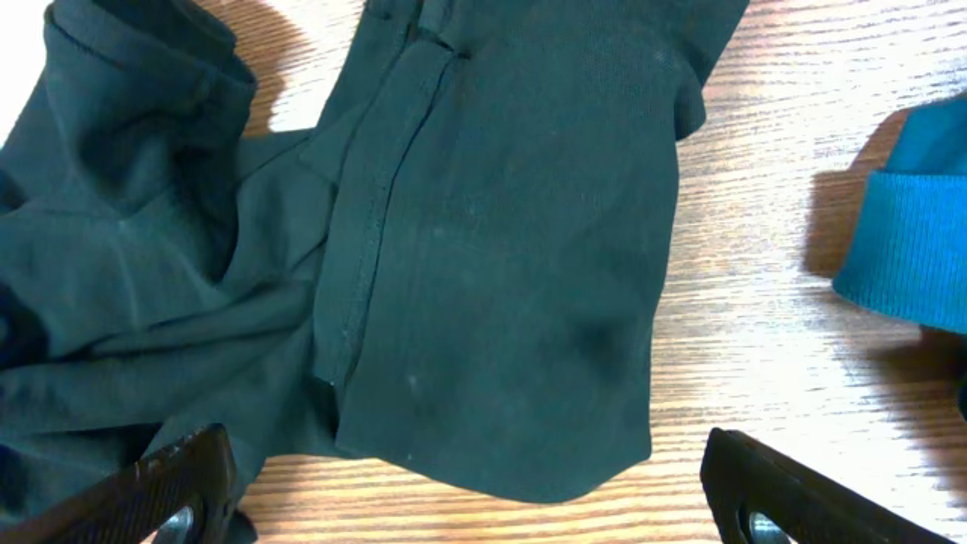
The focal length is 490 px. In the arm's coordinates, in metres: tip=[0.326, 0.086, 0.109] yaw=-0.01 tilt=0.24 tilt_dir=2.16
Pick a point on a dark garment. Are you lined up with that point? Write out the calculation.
Dark garment: at (360, 287)
Spot straight below the gripper: (512, 313)
Offset right in the image ≈ -0.060 m
Offset up in the image ≈ 0.005 m
Image right, in the arm's axes = (cos(yaw), sin(yaw)) = (cos(-0.01), sin(-0.01)) = (1.000, -0.010)
Image up, in the arm's axes = (-sin(yaw), cos(yaw)) = (0.010, 1.000)
Move = offset right × image right + offset up × image up = -0.060 × (1.000, -0.010) + 0.005 × (0.010, 1.000) = (-0.060, 0.006) m
Goal = tip + move = (0.326, 0.086) + (-0.060, 0.006) = (0.266, 0.092) m
Length of the move = √((-0.060)² + 0.006²) = 0.060 m
Lined up (within 0.02 m)? 0.060 ≥ 0.02, so no
